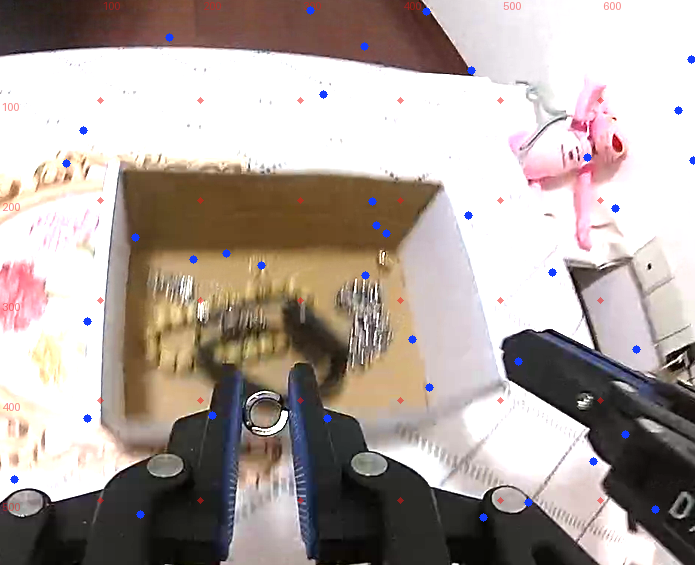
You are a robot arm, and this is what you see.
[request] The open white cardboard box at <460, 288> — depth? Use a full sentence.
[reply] The distance between the lens and the open white cardboard box at <460, 288> is 23.9 cm.
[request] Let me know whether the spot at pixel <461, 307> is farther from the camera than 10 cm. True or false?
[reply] True.
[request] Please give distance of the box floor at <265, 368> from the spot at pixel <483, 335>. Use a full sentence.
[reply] The direct distance between the box floor at <265, 368> and the spot at pixel <483, 335> works out to 11.5 cm.
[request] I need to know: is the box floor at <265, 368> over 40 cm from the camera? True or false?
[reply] False.
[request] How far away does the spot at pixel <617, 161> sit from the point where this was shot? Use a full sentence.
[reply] By my estimate, the spot at pixel <617, 161> is 76.9 cm from the camera.
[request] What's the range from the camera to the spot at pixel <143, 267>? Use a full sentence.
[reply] Along the camera's viewing axis, the spot at pixel <143, 267> is 24.1 cm out.
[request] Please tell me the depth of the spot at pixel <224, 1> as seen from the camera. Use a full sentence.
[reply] The spot at pixel <224, 1> is at a depth of 112.6 cm.
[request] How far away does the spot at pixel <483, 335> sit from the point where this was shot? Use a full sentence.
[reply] The z-distance from the camera to the spot at pixel <483, 335> is 21.9 cm.
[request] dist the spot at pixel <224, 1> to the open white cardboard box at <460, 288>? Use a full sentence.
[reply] Taking depth into account, the spot at pixel <224, 1> and the open white cardboard box at <460, 288> are 127.9 cm apart.
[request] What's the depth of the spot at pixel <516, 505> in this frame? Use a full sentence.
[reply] In camera coordinates, the spot at pixel <516, 505> has a depth of 6.5 cm.
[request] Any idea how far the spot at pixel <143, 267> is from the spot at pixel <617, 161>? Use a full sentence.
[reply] A string stretched from the spot at pixel <143, 267> to the spot at pixel <617, 161> would measure 87.3 cm.
